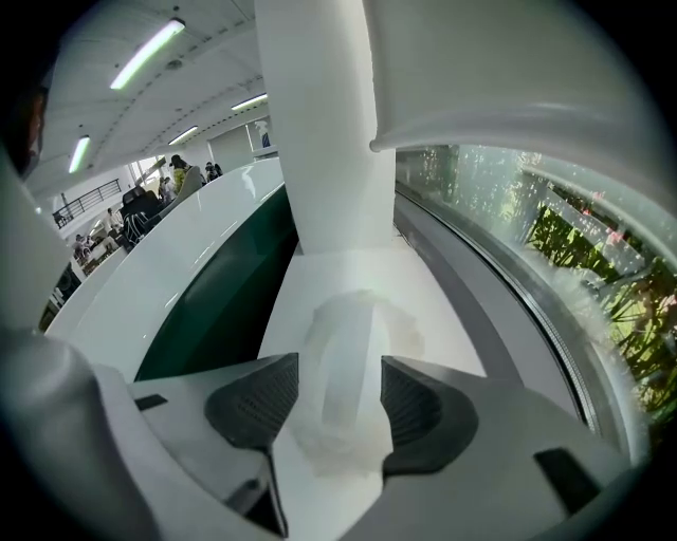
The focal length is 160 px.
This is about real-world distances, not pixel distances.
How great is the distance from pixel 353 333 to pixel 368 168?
251 mm

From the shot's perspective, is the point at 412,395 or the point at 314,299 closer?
the point at 412,395

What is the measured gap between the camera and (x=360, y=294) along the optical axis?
238mm

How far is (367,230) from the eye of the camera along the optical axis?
0.302 metres

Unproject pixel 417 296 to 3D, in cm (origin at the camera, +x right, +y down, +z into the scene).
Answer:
(11.6, 3.2, 21.8)

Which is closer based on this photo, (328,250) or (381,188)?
(381,188)

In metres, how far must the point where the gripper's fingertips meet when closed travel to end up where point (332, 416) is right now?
0.086

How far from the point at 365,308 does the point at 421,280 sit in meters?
0.105

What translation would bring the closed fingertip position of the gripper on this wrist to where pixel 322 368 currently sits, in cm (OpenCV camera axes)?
(-1.0, 5.2, 5.7)

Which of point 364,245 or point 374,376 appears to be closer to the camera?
point 374,376

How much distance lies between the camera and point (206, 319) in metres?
0.163

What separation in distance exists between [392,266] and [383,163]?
17.5cm

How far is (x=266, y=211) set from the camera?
275 mm

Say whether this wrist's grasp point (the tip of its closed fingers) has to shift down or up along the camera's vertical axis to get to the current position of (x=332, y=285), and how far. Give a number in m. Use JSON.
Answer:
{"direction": "up", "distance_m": 0.034}

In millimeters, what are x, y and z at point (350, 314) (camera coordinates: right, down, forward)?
(18, 55, 214)

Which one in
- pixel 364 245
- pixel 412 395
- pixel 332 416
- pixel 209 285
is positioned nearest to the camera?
pixel 412 395

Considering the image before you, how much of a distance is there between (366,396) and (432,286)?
0.179 m

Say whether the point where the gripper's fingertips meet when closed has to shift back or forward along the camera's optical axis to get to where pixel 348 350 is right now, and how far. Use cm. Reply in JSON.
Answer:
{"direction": "forward", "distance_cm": 7.0}

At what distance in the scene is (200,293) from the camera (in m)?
0.155

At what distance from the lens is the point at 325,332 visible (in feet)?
0.649

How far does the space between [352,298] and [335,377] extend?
11.2cm

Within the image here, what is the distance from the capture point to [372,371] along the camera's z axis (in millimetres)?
155

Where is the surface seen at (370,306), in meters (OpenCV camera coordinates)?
(0.046, 0.045, 0.217)

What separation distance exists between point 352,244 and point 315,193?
0.122 metres

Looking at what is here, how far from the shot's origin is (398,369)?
74 millimetres

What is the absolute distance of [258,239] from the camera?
26.2 centimetres

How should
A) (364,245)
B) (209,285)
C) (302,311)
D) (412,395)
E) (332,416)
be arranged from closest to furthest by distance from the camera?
(412,395), (332,416), (209,285), (302,311), (364,245)
